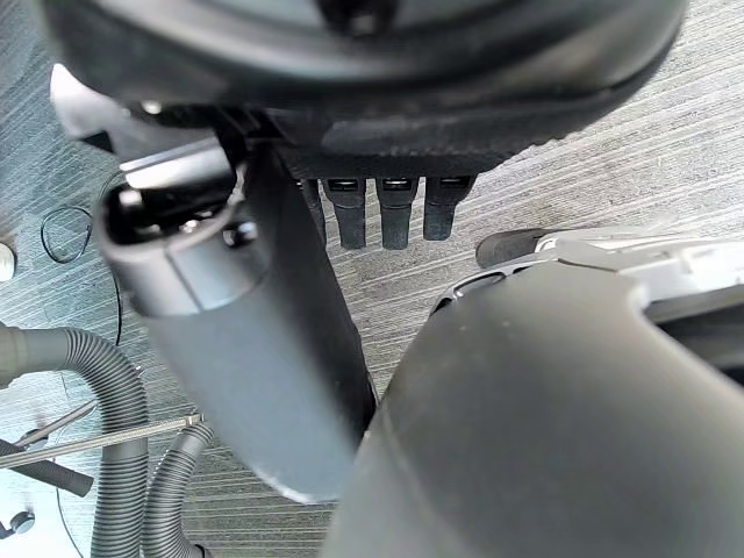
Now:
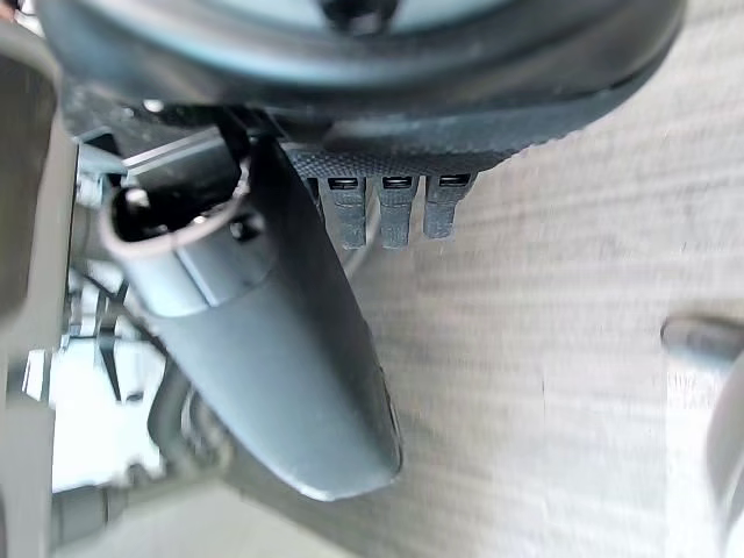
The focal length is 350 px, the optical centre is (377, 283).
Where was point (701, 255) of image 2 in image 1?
[621, 203]
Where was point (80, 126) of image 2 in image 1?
on the gripper
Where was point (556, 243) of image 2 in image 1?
[489, 219]
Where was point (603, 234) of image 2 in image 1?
[531, 201]
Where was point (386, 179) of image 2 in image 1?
on the gripper
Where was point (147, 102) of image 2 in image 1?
on the gripper
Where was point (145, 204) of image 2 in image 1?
on the gripper
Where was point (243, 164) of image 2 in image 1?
on the gripper
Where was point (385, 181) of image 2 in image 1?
on the gripper
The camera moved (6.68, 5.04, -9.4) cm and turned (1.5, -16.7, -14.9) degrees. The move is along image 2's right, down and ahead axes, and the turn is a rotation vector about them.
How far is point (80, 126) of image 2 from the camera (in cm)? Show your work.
Same point in image 1: it moves with the camera, so can't triangulate
Depth by eye ≈ 5.4 cm
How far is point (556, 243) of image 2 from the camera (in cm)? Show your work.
Same point in image 1: (489, 219)
Lens distortion: small
Without the rotation = (489, 219) rotated by (-1.5, 16.7, 14.9) degrees = (630, 269)
Shift in x = 630 − 556 = 74 px
Pixels from centre = 630 − 377 = 253 px
Depth = (focal length × move right − pixels from centre × move ahead) ÷ shift = (350 × 6.68 − 253 × (-9.4)) ÷ 74 = (2338 − (-2378.2)) ÷ 74 = 4716.2 ÷ 74 = 63.7 cm
